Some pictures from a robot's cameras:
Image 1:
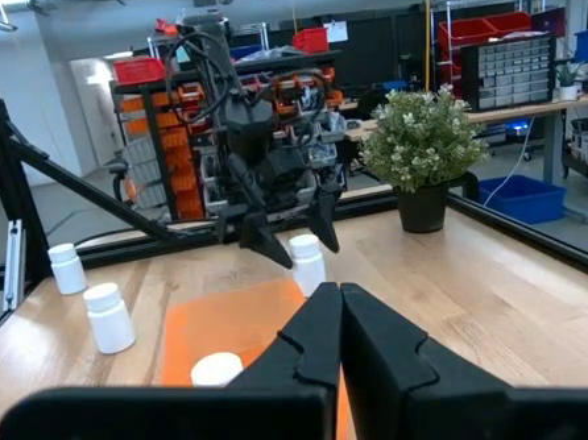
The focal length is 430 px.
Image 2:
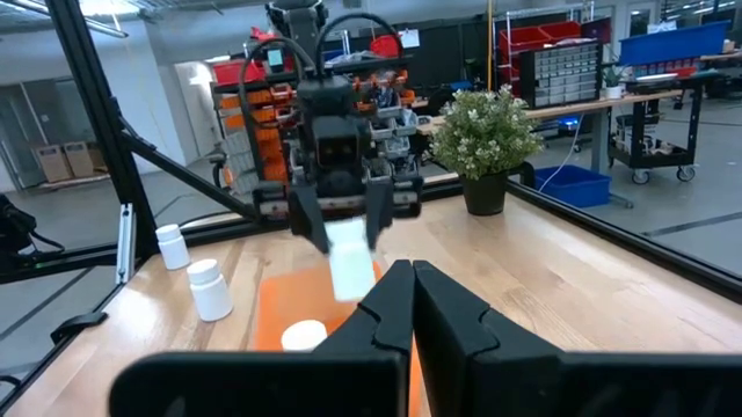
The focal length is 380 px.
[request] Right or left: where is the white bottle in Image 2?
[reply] left
